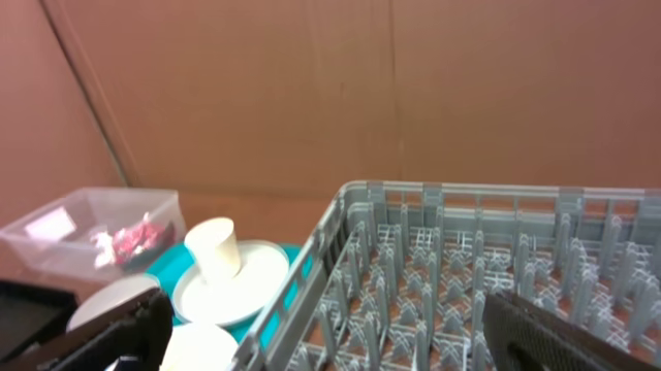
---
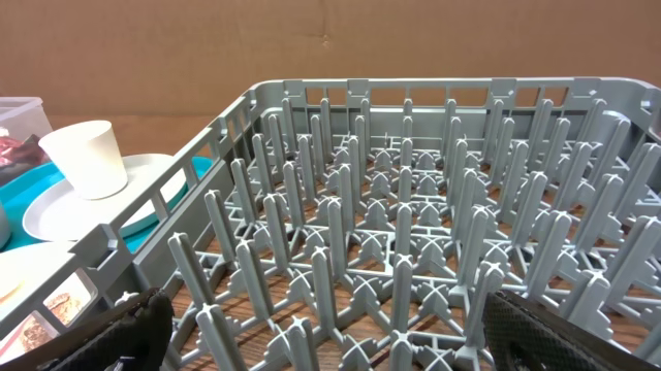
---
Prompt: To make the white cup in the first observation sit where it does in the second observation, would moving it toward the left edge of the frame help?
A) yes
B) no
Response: A

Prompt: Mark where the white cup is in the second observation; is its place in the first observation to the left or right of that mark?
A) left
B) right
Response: B

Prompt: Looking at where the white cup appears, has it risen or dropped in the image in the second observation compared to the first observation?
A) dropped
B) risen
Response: B

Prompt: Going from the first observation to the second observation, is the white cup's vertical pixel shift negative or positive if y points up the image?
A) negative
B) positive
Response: B

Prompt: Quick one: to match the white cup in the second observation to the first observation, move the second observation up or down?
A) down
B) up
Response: A

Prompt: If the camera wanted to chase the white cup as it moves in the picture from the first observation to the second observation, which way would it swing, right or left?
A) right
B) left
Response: B

